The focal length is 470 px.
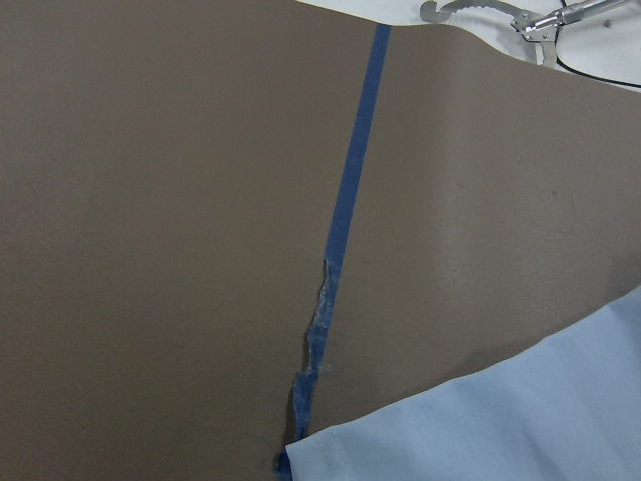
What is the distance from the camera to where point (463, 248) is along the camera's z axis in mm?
249

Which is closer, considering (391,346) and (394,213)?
(391,346)

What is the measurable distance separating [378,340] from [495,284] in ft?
0.237

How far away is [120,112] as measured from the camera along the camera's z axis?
262mm

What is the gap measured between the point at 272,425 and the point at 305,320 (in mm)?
48

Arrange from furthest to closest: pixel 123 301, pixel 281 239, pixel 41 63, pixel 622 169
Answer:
pixel 622 169
pixel 41 63
pixel 281 239
pixel 123 301

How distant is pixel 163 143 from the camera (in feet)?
0.837

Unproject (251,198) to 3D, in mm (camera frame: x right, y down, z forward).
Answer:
(-36, -23, 246)

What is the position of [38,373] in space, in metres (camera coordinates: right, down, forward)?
(-0.115, 0.053, 0.189)

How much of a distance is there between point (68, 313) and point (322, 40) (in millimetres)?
231

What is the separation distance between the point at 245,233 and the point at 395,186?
0.292 ft

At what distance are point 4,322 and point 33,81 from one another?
145 millimetres

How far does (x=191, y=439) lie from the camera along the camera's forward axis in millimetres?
185

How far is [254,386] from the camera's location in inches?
7.82

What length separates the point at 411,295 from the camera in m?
0.231

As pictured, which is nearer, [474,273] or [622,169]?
[474,273]

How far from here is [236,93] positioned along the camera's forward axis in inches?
11.08

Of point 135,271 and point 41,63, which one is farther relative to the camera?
point 41,63

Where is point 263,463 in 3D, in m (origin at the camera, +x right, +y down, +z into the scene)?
(-0.023, 0.087, 0.184)

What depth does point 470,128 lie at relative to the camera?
0.295 metres

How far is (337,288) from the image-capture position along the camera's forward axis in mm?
227

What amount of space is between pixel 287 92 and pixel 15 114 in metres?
0.151

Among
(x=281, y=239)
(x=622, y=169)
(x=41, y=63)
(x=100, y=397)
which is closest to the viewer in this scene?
(x=100, y=397)
